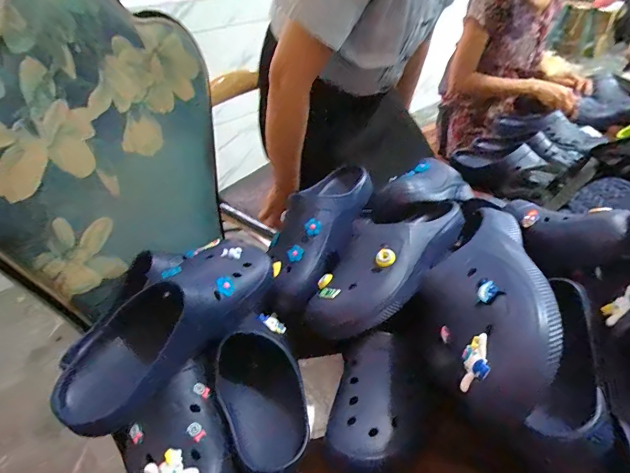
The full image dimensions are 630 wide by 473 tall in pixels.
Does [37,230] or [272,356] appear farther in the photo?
[272,356]

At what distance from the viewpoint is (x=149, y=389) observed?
1.454 feet

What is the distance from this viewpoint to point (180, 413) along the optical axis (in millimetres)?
464

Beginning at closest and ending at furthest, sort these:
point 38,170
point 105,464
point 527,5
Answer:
point 38,170, point 105,464, point 527,5

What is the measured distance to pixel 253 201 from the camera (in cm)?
136.9

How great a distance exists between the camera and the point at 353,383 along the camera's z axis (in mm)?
482

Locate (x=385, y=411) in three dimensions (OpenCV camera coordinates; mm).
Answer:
(82, 204, 457)

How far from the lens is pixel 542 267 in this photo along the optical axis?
1.777 ft

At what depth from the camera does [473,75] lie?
1275mm

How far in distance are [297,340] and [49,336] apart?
1.20m

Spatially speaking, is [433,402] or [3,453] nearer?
[433,402]

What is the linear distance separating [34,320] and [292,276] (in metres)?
1.29

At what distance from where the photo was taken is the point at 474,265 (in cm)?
44.1

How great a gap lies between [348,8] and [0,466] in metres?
1.40

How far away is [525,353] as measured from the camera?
1.176ft

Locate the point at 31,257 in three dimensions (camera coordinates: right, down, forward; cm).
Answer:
(-35.2, 2.6, 48.7)

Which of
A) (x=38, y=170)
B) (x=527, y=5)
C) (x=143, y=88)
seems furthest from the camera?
(x=527, y=5)

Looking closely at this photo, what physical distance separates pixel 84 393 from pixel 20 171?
253mm

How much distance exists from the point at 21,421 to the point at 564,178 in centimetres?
154.2

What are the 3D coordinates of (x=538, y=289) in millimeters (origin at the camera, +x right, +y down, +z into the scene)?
(217, 52, 381)

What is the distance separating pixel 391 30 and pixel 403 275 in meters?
0.48

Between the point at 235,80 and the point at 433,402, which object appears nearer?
the point at 433,402

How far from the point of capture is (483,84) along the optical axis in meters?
1.26
